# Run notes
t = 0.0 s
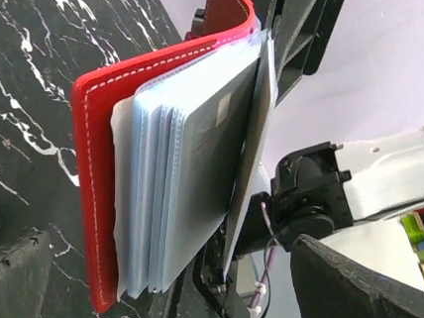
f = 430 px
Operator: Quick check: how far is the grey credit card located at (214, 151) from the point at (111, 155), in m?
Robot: 0.044
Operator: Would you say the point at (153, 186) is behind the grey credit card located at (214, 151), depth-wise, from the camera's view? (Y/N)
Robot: N
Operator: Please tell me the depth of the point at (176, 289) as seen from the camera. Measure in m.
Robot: 0.369
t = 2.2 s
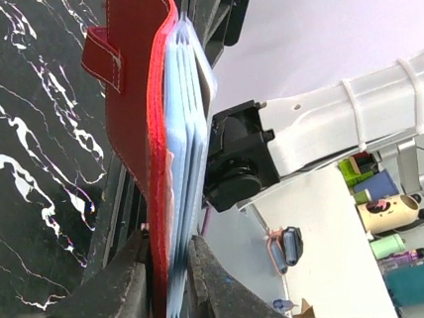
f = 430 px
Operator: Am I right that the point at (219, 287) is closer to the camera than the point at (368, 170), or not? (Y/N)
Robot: Y
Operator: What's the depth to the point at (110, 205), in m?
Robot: 0.401
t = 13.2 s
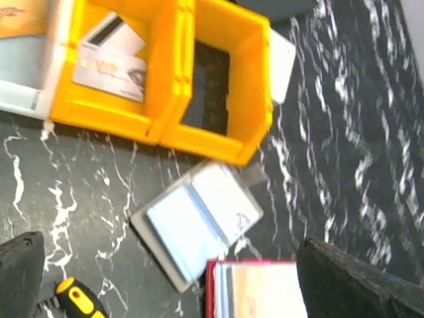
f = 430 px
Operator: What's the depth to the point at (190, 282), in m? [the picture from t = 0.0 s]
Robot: 0.393
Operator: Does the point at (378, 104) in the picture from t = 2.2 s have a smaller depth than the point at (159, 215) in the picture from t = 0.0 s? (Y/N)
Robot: N
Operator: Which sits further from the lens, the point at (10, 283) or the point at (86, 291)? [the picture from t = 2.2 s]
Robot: point at (10, 283)
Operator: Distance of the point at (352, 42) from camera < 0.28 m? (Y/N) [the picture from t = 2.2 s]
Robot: N
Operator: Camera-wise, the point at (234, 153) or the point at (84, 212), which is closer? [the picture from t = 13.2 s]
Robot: point at (84, 212)
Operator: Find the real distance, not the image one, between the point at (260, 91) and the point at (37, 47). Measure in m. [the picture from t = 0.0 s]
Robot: 0.212
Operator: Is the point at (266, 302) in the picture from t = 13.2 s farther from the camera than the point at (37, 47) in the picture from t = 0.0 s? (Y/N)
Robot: Y
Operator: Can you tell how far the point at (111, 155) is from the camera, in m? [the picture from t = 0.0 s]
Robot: 0.128
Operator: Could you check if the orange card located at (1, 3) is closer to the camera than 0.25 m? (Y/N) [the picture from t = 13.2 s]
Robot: N
